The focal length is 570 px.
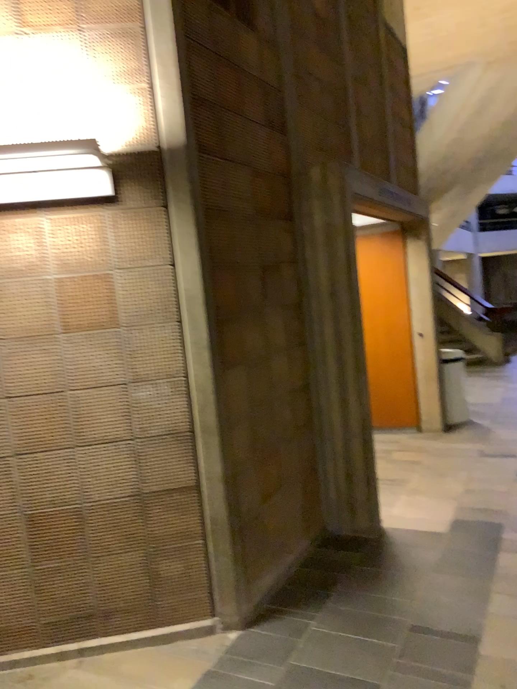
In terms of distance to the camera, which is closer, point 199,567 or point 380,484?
point 199,567

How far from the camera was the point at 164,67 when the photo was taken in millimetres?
2449

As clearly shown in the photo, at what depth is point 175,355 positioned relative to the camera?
2.57 metres

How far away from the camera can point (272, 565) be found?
2.99 m

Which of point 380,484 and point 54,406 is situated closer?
point 54,406

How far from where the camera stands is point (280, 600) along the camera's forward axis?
2857mm

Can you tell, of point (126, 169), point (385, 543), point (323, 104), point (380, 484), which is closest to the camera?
point (126, 169)

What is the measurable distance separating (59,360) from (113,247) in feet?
1.79

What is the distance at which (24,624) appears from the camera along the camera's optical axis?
256cm

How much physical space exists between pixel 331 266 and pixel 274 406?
92cm

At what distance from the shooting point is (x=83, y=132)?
96.1 inches

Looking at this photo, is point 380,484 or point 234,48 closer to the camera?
point 234,48

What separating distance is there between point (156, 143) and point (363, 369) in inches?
72.9

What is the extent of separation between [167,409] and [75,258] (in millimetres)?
771

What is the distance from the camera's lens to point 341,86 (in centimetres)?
435

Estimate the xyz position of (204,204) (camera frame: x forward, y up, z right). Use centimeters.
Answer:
(260, 60, -24)

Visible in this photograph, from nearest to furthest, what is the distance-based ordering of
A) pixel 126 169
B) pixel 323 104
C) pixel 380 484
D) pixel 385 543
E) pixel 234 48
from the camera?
pixel 126 169, pixel 234 48, pixel 385 543, pixel 323 104, pixel 380 484

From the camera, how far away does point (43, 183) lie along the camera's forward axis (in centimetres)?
236

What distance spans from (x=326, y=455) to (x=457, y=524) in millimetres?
922

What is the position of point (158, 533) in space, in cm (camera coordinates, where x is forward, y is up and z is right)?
(261, -89, -45)

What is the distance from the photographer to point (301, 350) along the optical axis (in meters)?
3.47

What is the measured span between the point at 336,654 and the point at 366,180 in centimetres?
287

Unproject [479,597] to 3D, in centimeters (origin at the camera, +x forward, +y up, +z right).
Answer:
(274, -124, 106)
